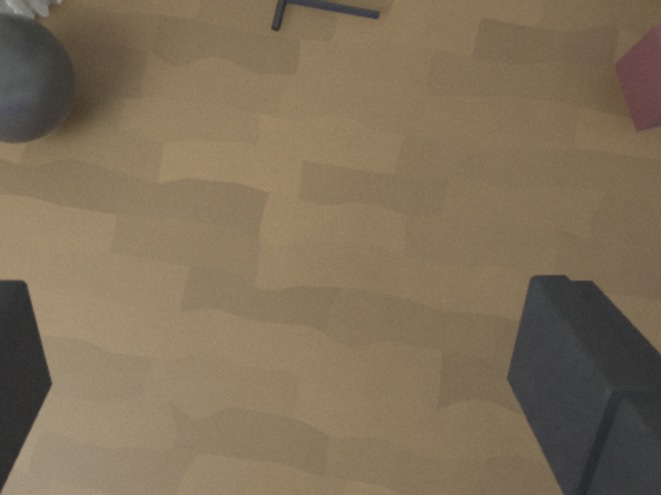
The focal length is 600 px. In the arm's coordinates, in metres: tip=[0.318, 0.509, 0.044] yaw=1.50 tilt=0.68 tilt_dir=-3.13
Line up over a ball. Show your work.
Ball: at (6, 77)
Going straight down, the gripper lands at: (298, 339)
Gap right in the picture ≈ -0.087 m
Gap up in the picture ≈ 0.080 m
Picture right, in the arm's axes = (cos(yaw), sin(yaw)) = (cos(1.50), sin(1.50)) = (0.071, 0.997)
Picture up, in the arm's axes = (-sin(yaw), cos(yaw)) = (-0.997, 0.071)
Move = gap right × picture right + gap up × picture up = -0.087 × (0.071, 0.997) + 0.080 × (-0.997, 0.071) = (-0.086, -0.081) m
Target = tip + move = (0.318, 0.509) + (-0.086, -0.081) = (0.232, 0.428) m
Length of the move = √((-0.086)² + (-0.081)²) = 0.118 m
Lined up already (within 0.02 m)? 0.118 ≥ 0.02, so no
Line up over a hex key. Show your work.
Hex key: at (321, 6)
Going straight down, the gripper lands at: (298, 339)
Gap right in the picture ≈ 0.010 m
Gap up in the picture ≈ 0.122 m
Picture right, in the arm's axes = (cos(yaw), sin(yaw)) = (cos(1.50), sin(1.50)) = (0.071, 0.997)
Picture up, in the arm's axes = (-sin(yaw), cos(yaw)) = (-0.997, 0.071)
Move = gap right × picture right + gap up × picture up = 0.010 × (0.071, 0.997) + 0.122 × (-0.997, 0.071) = (-0.121, 0.019) m
Target = tip + move = (0.318, 0.509) + (-0.121, 0.019) = (0.197, 0.528) m
Length of the move = √((-0.121)² + 0.019²) = 0.122 m
Lined up already (within 0.02 m)? 0.122 ≥ 0.02, so no
